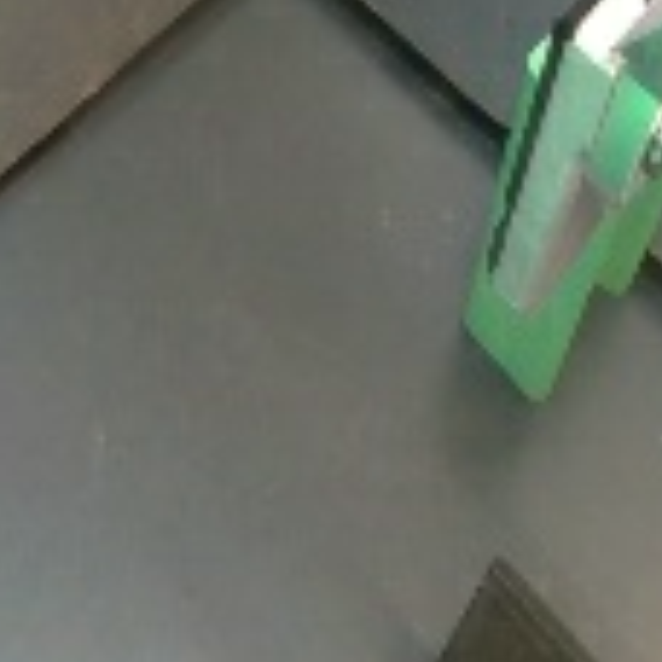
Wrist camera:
For this image, determine the depth of the spot at pixel (641, 217). [mm] Answer in JSON. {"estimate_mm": 320}
Tell me the distance from the viewpoint to the spot at pixel (206, 293). [mm] Answer in JSON. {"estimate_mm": 331}
how far away is the spot at pixel (647, 519) from the camera in this shot
[mm] Answer in JSON. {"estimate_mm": 308}
If you stretched a string from the spot at pixel (177, 136) straight to the spot at pixel (380, 78), how long would it be (mm)? Answer in JSON. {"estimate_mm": 86}
Checking: how far is the spot at pixel (380, 78) from my camera right now (mm)? Answer in JSON. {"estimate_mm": 375}
Give the depth of the spot at pixel (171, 368) relative to the camera. [mm] Answer in JSON. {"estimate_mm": 318}
